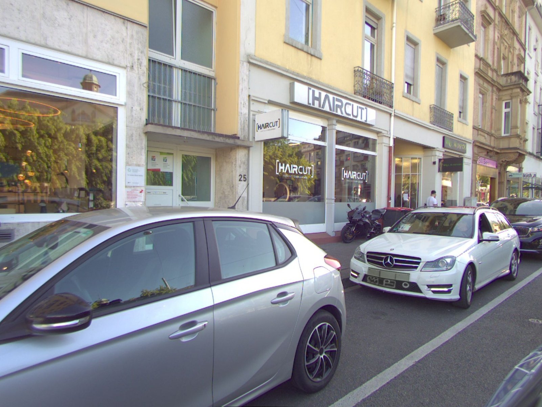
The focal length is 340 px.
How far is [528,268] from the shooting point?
8013 mm

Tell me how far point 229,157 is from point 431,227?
4.59 meters

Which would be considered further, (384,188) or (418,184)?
(418,184)

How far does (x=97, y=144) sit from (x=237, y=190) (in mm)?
3312

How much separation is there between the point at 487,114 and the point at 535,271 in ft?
52.0

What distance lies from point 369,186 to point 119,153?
8754mm

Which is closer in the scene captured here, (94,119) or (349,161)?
(94,119)

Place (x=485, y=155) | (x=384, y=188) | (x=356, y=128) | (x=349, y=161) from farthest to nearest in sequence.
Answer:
(x=485, y=155) > (x=349, y=161) > (x=384, y=188) > (x=356, y=128)

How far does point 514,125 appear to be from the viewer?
70.3 ft

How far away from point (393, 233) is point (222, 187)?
13.2 ft

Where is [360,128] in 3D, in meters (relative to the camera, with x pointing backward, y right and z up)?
(-11.45, 3.00, 2.42)

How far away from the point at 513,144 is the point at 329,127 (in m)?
17.3

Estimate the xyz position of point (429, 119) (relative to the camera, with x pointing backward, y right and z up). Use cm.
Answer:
(-1438, 662, 337)

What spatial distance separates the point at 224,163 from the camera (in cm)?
800

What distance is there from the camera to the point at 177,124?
20.9 feet

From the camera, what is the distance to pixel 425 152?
15731 mm

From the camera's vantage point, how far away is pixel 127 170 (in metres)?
5.97

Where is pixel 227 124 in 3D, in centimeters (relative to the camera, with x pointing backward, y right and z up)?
(-787, -103, 180)

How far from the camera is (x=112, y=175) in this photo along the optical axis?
6.28 metres

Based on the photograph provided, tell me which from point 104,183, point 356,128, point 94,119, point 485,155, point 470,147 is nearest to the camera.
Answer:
point 104,183

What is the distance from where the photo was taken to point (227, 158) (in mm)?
7951

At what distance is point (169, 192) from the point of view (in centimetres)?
744
